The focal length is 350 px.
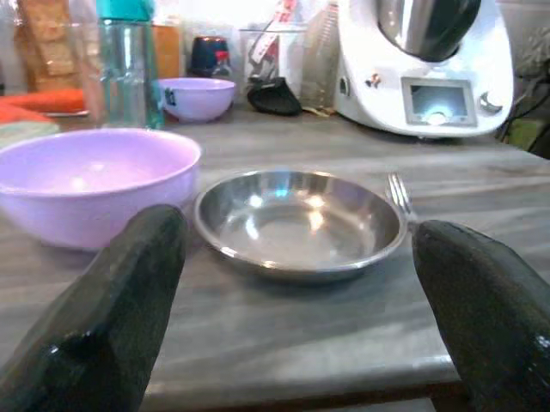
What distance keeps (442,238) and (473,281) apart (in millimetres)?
16

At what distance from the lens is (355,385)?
0.579ft

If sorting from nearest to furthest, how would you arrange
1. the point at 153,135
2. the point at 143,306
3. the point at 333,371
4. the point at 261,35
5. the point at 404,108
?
the point at 143,306
the point at 333,371
the point at 153,135
the point at 404,108
the point at 261,35

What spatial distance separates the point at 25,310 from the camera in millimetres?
201

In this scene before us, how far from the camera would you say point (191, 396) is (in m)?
0.165

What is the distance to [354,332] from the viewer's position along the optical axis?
7.75 inches

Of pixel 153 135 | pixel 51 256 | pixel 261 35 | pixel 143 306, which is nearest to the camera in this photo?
pixel 143 306

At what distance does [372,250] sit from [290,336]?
9.8cm

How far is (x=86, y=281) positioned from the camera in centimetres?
6.4

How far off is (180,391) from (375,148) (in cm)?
44.4

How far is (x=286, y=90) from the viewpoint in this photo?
2.255 feet

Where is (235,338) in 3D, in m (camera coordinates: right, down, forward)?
(-0.022, 0.073, 0.189)

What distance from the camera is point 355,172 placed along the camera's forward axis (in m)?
0.424

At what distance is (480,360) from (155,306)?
70mm

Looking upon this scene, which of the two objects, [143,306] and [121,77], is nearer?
[143,306]

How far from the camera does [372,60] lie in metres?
0.565

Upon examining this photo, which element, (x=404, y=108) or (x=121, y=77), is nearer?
(x=121, y=77)

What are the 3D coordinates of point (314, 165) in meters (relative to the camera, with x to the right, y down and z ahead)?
(0.049, -0.051, 0.441)

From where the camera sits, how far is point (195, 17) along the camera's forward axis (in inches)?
27.69

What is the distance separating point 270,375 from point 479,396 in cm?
11.9

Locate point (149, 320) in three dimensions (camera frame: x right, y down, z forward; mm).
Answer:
(-27, 24, 73)

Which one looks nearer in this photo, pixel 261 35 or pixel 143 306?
pixel 143 306

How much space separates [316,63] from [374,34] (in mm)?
171
